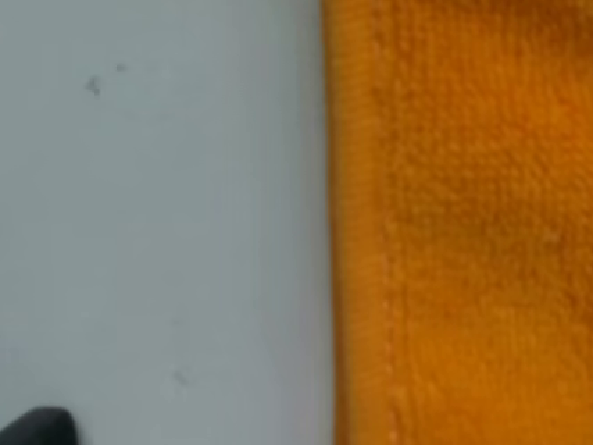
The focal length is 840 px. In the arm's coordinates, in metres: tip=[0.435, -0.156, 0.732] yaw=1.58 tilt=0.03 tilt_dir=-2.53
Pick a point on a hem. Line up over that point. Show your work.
Hem: at (357, 285)
Where the gripper would land: (404, 412)
Error right in the image ≈ -0.006 m
Error up in the image ≈ 0.023 m
Image right, in the arm's axes = (cos(yaw), sin(yaw)) = (cos(1.58), sin(1.58)) = (-0.009, 1.000)
Image up, in the arm's axes = (-sin(yaw), cos(yaw)) = (-1.000, -0.009)
Move = error right × image right + error up × image up = -0.006 × (-0.009, 1.000) + 0.023 × (-1.000, -0.009) = (-0.023, -0.006) m
New position = tip + move = (0.435, -0.156) + (-0.023, -0.006) = (0.412, -0.162) m
Length of the move = √((-0.023)² + (-0.006)²) = 0.024 m
Already lined up (within 0.02 m)? 0.024 ≥ 0.02, so no
